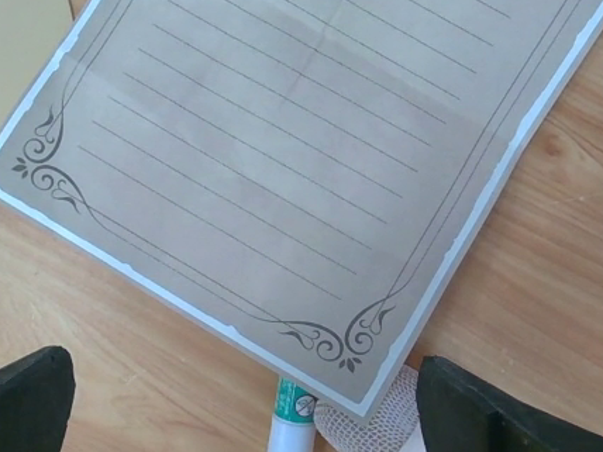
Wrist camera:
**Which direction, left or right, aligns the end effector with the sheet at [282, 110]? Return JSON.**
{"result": "right"}

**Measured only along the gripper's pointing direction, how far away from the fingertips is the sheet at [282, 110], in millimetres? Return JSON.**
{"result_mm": 135}

